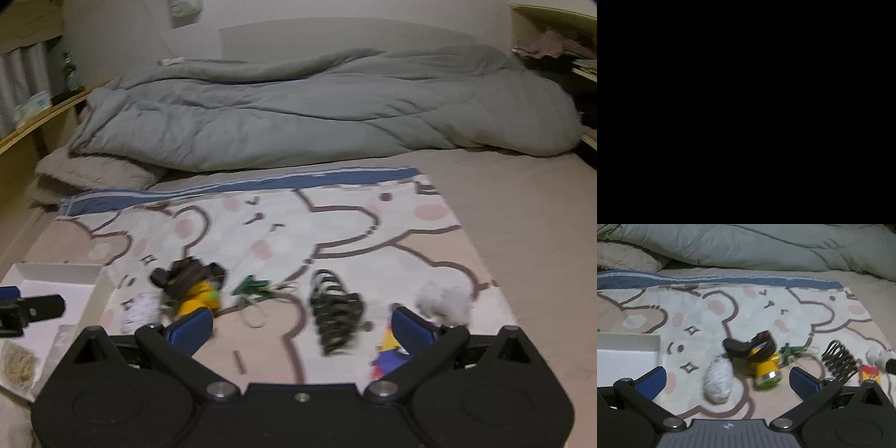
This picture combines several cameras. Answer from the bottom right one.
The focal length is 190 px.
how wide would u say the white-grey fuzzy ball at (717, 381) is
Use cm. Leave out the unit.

5.1

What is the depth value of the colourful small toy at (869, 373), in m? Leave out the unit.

0.341

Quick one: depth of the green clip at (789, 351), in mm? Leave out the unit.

383

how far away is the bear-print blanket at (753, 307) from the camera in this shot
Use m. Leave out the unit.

0.488

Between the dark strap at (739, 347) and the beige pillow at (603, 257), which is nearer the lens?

dark strap

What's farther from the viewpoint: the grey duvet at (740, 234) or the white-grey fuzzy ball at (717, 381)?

grey duvet

